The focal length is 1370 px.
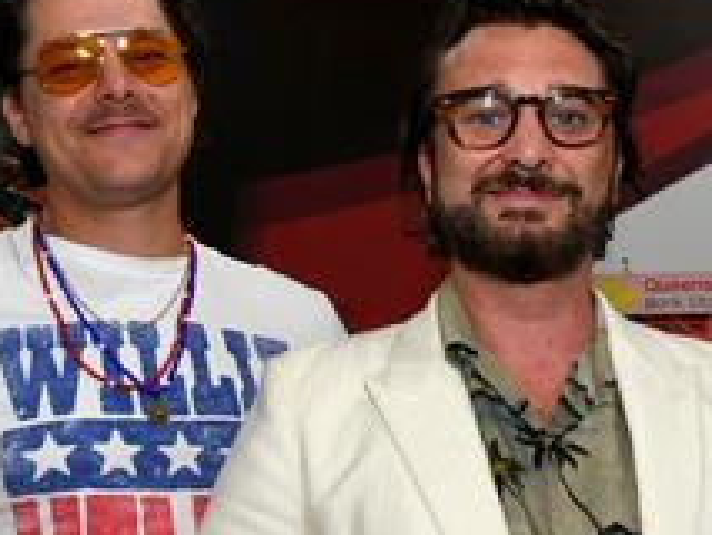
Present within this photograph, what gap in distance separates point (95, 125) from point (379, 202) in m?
1.40

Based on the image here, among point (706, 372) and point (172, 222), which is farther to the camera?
point (172, 222)

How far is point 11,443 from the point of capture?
5.72 feet

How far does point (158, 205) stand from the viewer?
1.97 metres

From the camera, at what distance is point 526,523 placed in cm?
141

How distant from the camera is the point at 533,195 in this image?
1516 millimetres

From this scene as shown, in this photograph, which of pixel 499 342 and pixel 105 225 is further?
pixel 105 225

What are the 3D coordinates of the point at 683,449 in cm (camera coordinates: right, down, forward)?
(35, 19, 142)

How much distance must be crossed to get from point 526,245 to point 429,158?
0.23 meters

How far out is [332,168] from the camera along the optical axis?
10.8 feet

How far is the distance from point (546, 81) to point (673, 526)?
537 millimetres

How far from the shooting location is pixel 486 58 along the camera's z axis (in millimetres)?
1625

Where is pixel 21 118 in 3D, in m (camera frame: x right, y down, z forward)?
(-0.46, -0.21, 2.01)

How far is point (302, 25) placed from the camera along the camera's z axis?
11.1 feet

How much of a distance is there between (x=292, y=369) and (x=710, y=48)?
6.58ft

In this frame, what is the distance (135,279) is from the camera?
74.9 inches

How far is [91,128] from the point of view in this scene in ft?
6.27

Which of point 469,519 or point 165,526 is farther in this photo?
point 165,526

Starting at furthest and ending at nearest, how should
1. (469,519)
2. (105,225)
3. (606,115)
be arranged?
(105,225) → (606,115) → (469,519)

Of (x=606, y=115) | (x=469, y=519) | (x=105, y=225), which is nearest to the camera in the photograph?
(x=469, y=519)

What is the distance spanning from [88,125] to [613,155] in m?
0.73

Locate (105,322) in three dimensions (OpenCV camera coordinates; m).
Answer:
(-0.32, 0.07, 1.85)

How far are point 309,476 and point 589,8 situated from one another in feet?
2.24
